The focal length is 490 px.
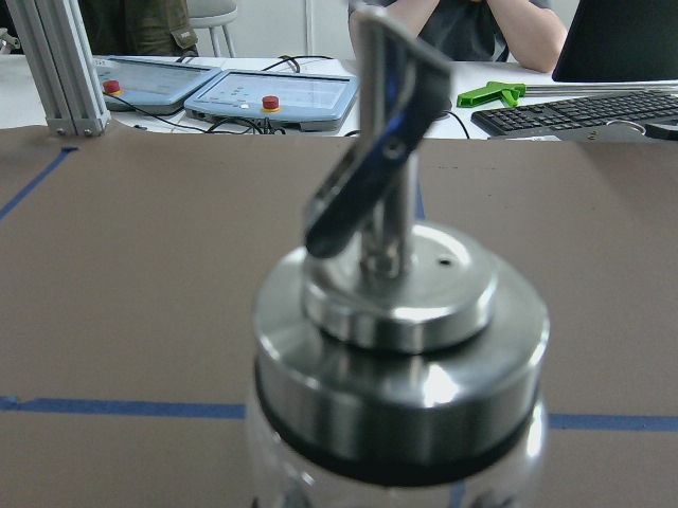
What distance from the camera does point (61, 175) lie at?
1.733 ft

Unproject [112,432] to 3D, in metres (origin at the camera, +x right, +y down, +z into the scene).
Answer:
(-0.132, 0.105, 0.284)

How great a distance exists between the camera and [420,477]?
161 mm

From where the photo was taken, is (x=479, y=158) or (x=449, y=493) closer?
(x=449, y=493)

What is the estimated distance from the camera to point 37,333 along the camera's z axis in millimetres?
345

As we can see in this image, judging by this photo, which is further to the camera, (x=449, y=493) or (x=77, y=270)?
(x=77, y=270)

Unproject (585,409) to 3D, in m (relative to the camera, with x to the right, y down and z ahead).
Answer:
(0.151, 0.096, 0.301)

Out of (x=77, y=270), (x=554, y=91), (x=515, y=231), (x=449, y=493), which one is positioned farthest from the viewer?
(x=554, y=91)

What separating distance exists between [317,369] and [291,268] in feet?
0.162

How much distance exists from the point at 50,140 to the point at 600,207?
0.624m

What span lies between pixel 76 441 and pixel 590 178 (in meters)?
0.532

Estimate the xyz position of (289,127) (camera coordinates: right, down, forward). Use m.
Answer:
(-0.088, -0.218, 0.854)

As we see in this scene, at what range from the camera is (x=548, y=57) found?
113.0 cm

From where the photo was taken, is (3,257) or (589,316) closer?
(589,316)

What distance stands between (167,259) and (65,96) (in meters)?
0.293

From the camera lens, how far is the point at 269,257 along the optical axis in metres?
0.418

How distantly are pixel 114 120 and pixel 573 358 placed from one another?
56.5cm

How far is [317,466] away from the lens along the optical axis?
0.171m

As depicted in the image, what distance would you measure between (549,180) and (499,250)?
15.5cm

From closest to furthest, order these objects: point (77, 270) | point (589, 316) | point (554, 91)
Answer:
1. point (589, 316)
2. point (77, 270)
3. point (554, 91)

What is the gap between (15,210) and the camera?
1.549ft

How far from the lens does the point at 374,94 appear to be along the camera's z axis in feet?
0.472

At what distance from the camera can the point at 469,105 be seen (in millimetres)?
967
